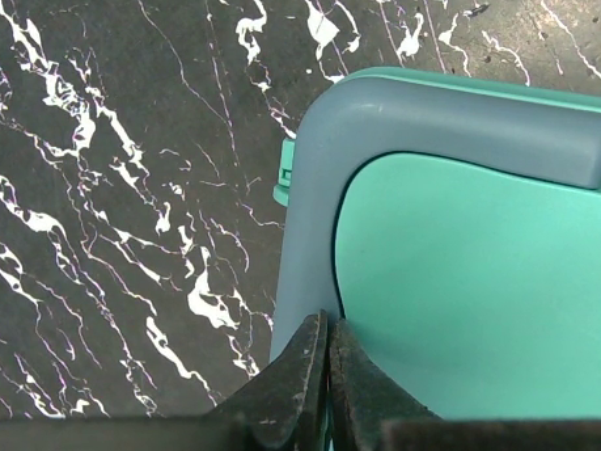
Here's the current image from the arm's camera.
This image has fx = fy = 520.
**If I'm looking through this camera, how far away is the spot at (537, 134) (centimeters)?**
About 11.8 cm.

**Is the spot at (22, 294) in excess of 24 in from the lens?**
No

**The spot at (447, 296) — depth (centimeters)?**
Estimated at 13.2 cm.

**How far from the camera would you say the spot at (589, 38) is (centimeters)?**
The spot at (589, 38) sits about 23.7 cm away.

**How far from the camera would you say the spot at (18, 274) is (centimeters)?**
About 40.3 cm.

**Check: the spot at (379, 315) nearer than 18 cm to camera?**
Yes

